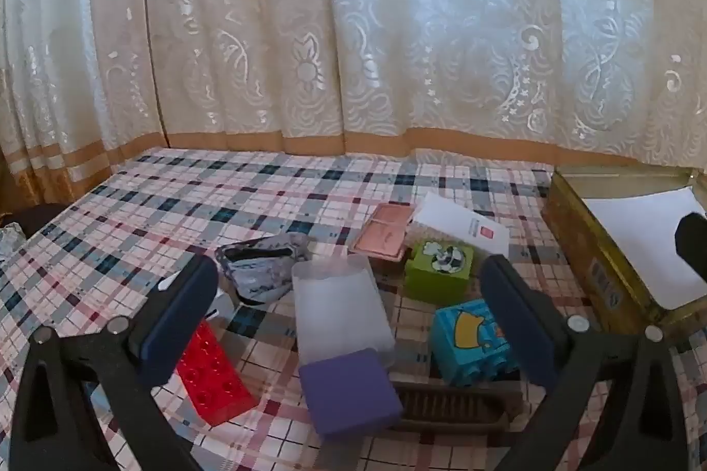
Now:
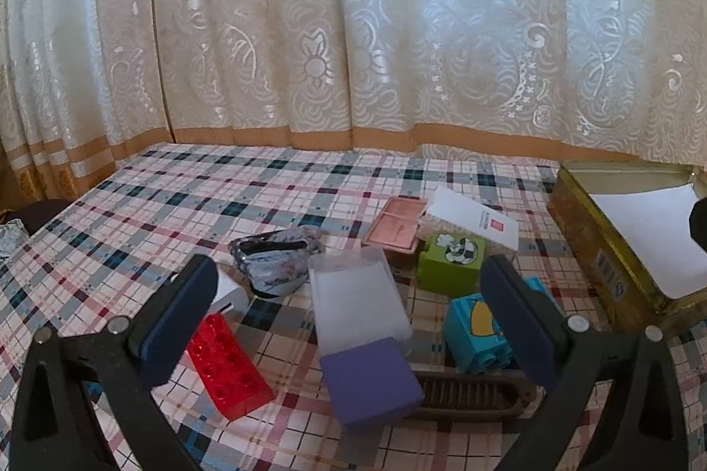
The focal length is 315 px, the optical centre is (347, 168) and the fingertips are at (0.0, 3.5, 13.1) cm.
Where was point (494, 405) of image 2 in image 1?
[479, 418]
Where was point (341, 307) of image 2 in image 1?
[325, 316]
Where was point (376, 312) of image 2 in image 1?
[360, 321]
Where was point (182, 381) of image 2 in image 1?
[168, 385]
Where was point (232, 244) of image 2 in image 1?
[218, 251]
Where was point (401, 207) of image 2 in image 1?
[390, 214]
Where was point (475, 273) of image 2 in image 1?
[462, 282]
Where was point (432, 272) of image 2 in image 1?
[418, 280]
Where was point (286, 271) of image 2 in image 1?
[271, 278]
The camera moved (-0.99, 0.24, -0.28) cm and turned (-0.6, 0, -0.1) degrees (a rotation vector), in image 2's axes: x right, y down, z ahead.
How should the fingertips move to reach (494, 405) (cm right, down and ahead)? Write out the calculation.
Match in image 1: (479, 418)
Lens distortion: too large to triangulate
Depth by eye ≈ 11.4 cm
Right of the camera ≈ 7.5 cm
Down from the camera ≈ 12.2 cm
From the fingertips = (right, down, depth) − fingertips = (7.5, 12.2, 11.4) − (0.0, 3.5, 13.1) = (7.5, 8.7, -1.7) cm
Would closing now pinch that exact spot? no
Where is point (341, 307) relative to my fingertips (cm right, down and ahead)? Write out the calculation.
Match in image 1: (325, 316)
Lens distortion: too large to triangulate
Depth by eye ≈ 16.8 cm
Right of the camera ≈ -0.3 cm
Down from the camera ≈ 8.0 cm
From the fingertips = (right, down, depth) − fingertips = (-0.3, 8.0, 16.8) − (0.0, 3.5, 13.1) = (-0.3, 4.5, 3.7) cm
Would closing now pinch that exact spot? no
